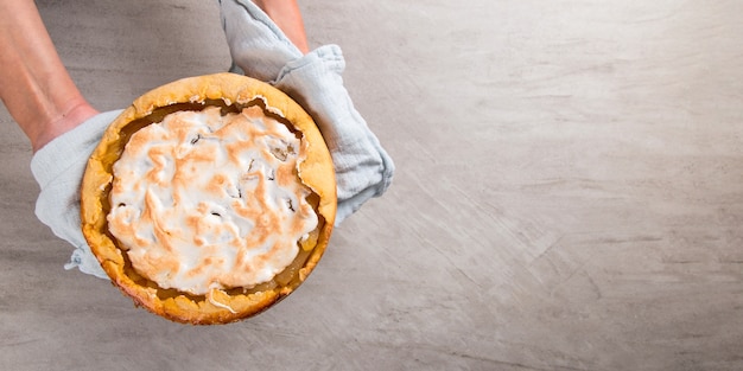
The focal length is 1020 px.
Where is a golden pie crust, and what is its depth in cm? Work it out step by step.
Location: (197, 100)
Opposite edges: (143, 306), (271, 85)
Size in pixels = √((271 − 143)² + (306 − 85)²) = 255 px
Actual size ≈ 24.9 cm
Distance from the camera = focal length × actual size ÷ size in pixels = 1020 × 24.9 ÷ 255 = 99.6 cm
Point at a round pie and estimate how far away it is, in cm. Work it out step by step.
Location: (209, 199)
Opposite edges: (102, 263), (318, 133)
Size in pixels = √((318 − 102)² + (263 − 133)²) = 252 px
Actual size ≈ 24.6 cm
Distance from the camera = focal length × actual size ÷ size in pixels = 1020 × 24.6 ÷ 252 = 99.6 cm
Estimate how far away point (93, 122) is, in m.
1.024
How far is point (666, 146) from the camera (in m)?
1.367
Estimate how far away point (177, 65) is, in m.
1.322
